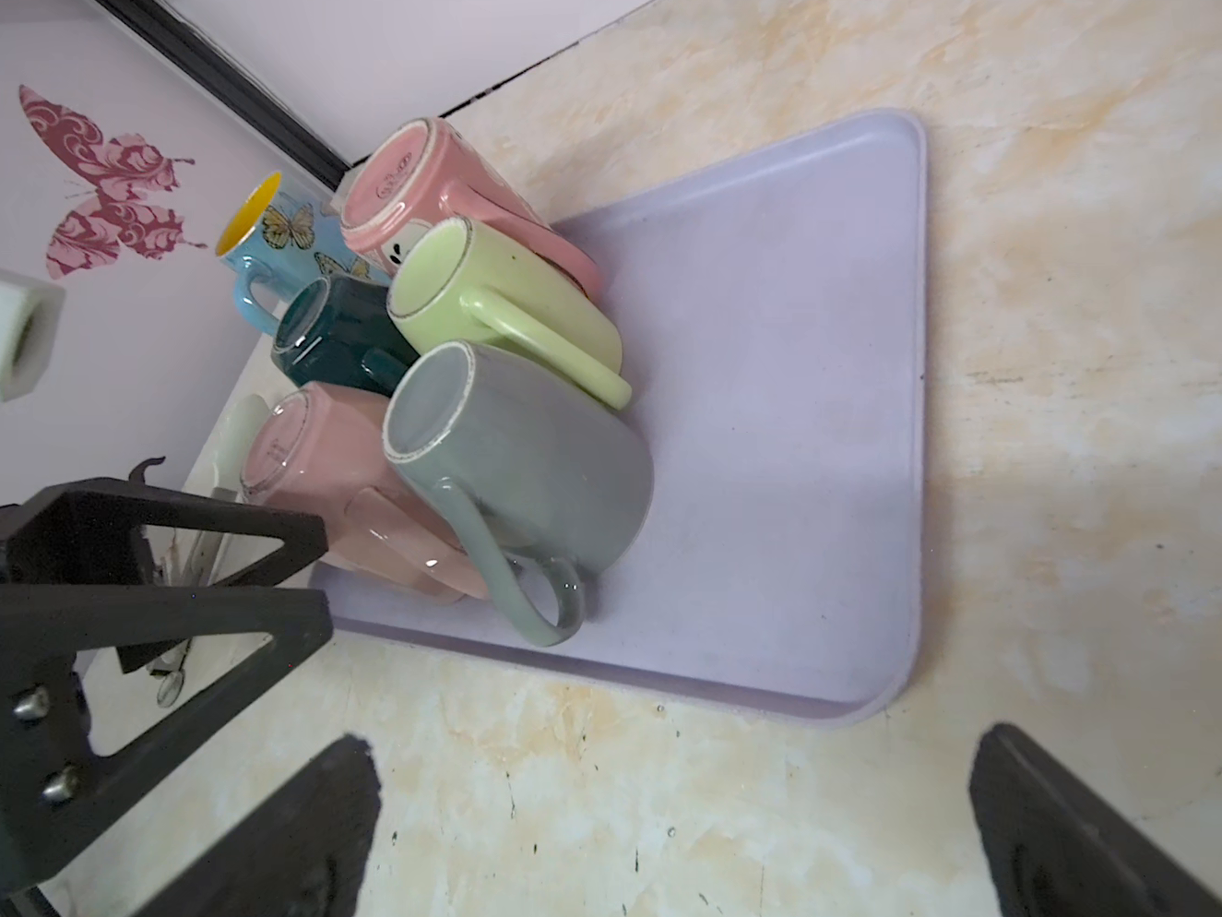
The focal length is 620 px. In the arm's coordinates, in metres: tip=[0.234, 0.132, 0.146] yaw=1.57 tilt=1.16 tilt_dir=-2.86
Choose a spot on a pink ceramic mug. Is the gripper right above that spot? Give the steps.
Pink ceramic mug: pixel (314, 465)
Where the gripper would land: (918, 828)
Offset right in the image ≈ -0.203 m
Offset up in the image ≈ 0.125 m
Image right, in the arm's axes = (cos(yaw), sin(yaw)) = (cos(1.57), sin(1.57)) = (0.001, 1.000)
Image up, in the arm's axes = (-sin(yaw), cos(yaw)) = (-1.000, 0.001)
Move = offset right · image right + offset up · image up = -0.203 · (0.001, 1.000) + 0.125 · (-1.000, 0.001) = (-0.125, -0.203) m
Goal = tip + move = (0.234, 0.132) + (-0.125, -0.203) = (0.109, -0.071) m
Length of the move = √((-0.125)² + (-0.203)²) = 0.238 m
Lined up (within 0.02 m)? 0.238 ≥ 0.02, so no
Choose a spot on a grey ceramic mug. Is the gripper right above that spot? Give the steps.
Grey ceramic mug: pixel (535, 472)
Where the gripper would land: (918, 828)
Offset right in the image ≈ -0.109 m
Offset up in the image ≈ 0.113 m
Image right, in the arm's axes = (cos(yaw), sin(yaw)) = (cos(1.57), sin(1.57)) = (0.001, 1.000)
Image up, in the arm's axes = (-sin(yaw), cos(yaw)) = (-1.000, 0.001)
Move = offset right · image right + offset up · image up = -0.109 · (0.001, 1.000) + 0.113 · (-1.000, 0.001) = (-0.113, -0.109) m
Goal = tip + move = (0.234, 0.132) + (-0.113, -0.109) = (0.121, 0.023) m
Length of the move = √((-0.113)² + (-0.109)²) = 0.157 m
Lined up (within 0.02 m)? 0.157 ≥ 0.02, so no
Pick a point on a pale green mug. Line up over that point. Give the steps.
Pale green mug: pixel (473, 288)
Where the gripper would land: (918, 828)
Offset right in the image ≈ -0.131 m
Offset up in the image ≈ 0.194 m
Image right, in the arm's axes = (cos(yaw), sin(yaw)) = (cos(1.57), sin(1.57)) = (0.001, 1.000)
Image up, in the arm's axes = (-sin(yaw), cos(yaw)) = (-1.000, 0.001)
Move = offset right · image right + offset up · image up = -0.131 · (0.001, 1.000) + 0.194 · (-1.000, 0.001) = (-0.194, -0.131) m
Goal = tip + move = (0.234, 0.132) + (-0.194, -0.131) = (0.040, 0.001) m
Length of the move = √((-0.194)² + (-0.131)²) = 0.234 m
Already lined up (within 0.02 m)? 0.234 ≥ 0.02, so no
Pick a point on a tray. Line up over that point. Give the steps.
Tray: pixel (756, 607)
Where the gripper would land: (918, 828)
Offset right in the image ≈ -0.047 m
Offset up in the image ≈ 0.071 m
Image right, in the arm's axes = (cos(yaw), sin(yaw)) = (cos(1.57), sin(1.57)) = (0.001, 1.000)
Image up, in the arm's axes = (-sin(yaw), cos(yaw)) = (-1.000, 0.001)
Move = offset right · image right + offset up · image up = -0.047 · (0.001, 1.000) + 0.071 · (-1.000, 0.001) = (-0.071, -0.047) m
Goal = tip + move = (0.234, 0.132) + (-0.071, -0.047) = (0.163, 0.085) m
Length of the move = √((-0.071)² + (-0.047)²) = 0.085 m
Already lined up (within 0.02 m)? 0.085 ≥ 0.02, so no
